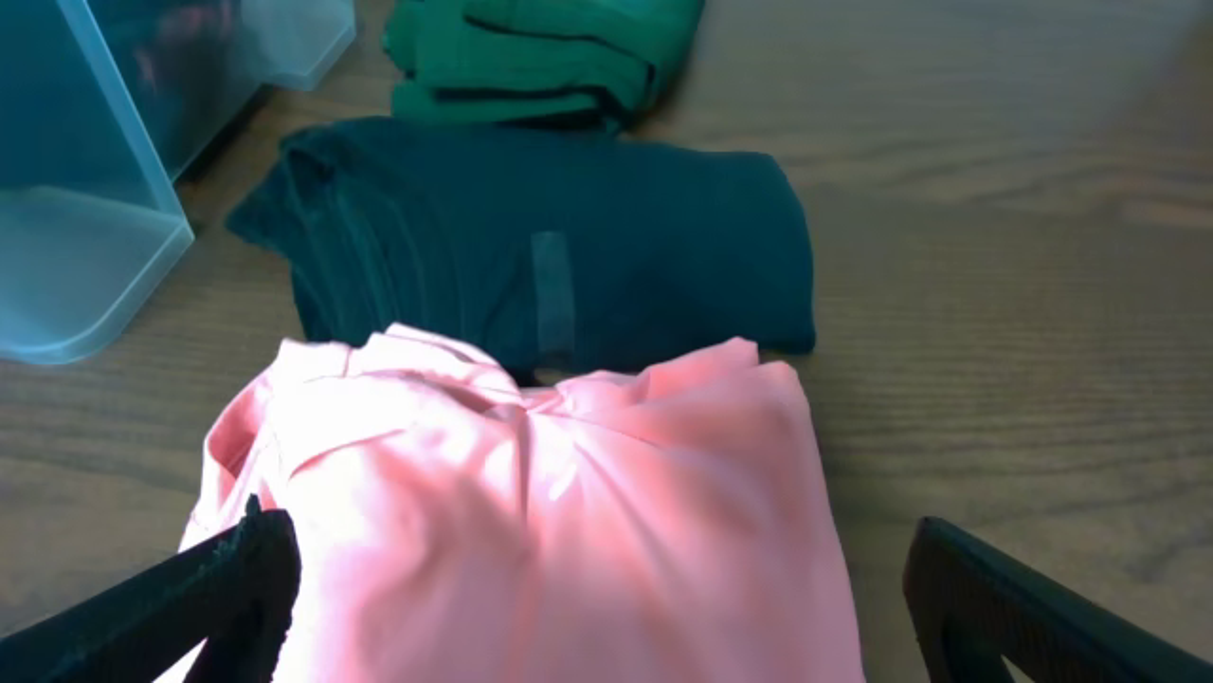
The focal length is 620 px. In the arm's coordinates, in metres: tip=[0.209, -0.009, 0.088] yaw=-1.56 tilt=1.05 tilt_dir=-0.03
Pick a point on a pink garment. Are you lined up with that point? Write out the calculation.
Pink garment: pixel (548, 513)
Where the gripper would land if it went straight down: (583, 640)
Gap right in the picture ≈ -0.010 m
Gap up in the picture ≈ 0.029 m
Picture right, in the arm's axes = (cos(yaw), sin(yaw)) = (cos(-1.56), sin(-1.56)) = (0.011, -1.000)
Picture up, in the arm's axes = (-sin(yaw), cos(yaw)) = (1.000, 0.011)
Move = gap right × picture right + gap up × picture up = -0.010 × (0.011, -1.000) + 0.029 × (1.000, 0.011) = (0.029, 0.010) m
Goal = tip + move = (0.209, -0.009) + (0.029, 0.010) = (0.238, 0.001) m
Length of the move = √(0.029² + 0.010²) = 0.031 m
Lined up (within 0.02 m)? 0.031 ≥ 0.02, so no
